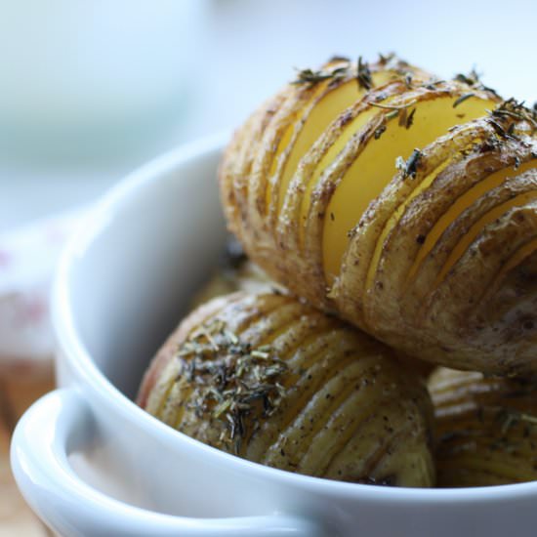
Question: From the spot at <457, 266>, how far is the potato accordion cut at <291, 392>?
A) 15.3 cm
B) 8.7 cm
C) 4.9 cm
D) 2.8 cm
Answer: C) 4.9 cm

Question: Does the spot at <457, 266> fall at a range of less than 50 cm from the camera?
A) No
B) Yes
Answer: B) Yes

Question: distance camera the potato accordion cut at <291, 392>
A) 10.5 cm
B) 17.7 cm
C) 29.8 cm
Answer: C) 29.8 cm

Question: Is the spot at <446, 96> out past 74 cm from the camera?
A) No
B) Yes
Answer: A) No

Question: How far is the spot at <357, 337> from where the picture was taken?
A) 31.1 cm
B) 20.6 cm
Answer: A) 31.1 cm

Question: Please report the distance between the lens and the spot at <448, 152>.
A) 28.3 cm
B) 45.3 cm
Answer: A) 28.3 cm

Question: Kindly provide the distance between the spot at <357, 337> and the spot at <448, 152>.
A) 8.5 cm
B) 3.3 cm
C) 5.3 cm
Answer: C) 5.3 cm

